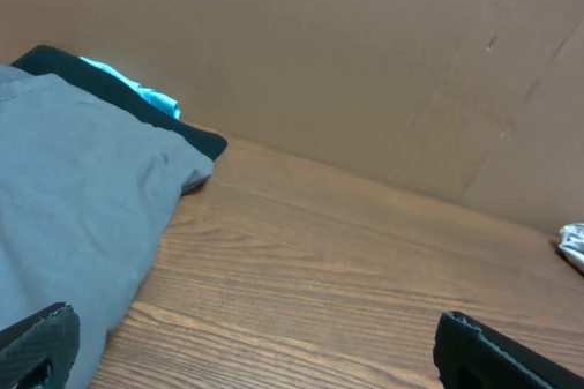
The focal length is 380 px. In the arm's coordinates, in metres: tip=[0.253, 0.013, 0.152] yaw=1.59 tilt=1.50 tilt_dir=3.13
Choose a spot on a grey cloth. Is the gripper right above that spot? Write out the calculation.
Grey cloth: pixel (39, 181)
Where the gripper would land: below the picture
Offset right in the picture ≈ -0.146 m
Offset up in the picture ≈ 0.196 m
Picture right, in the arm's axes = (cos(yaw), sin(yaw)) = (cos(1.59), sin(1.59)) = (-0.019, 1.000)
Picture up, in the arm's axes = (-sin(yaw), cos(yaw)) = (-1.000, -0.019)
Move = offset right × picture right + offset up × picture up = -0.146 × (-0.019, 1.000) + 0.196 × (-1.000, -0.019) = (-0.193, -0.150) m
Target = tip + move = (0.253, 0.013) + (-0.193, -0.150) = (0.060, -0.137) m
Distance to move = √((-0.193)² + (-0.150)²) = 0.244 m
Lined up (within 0.02 m)? 0.244 ≥ 0.02, so no
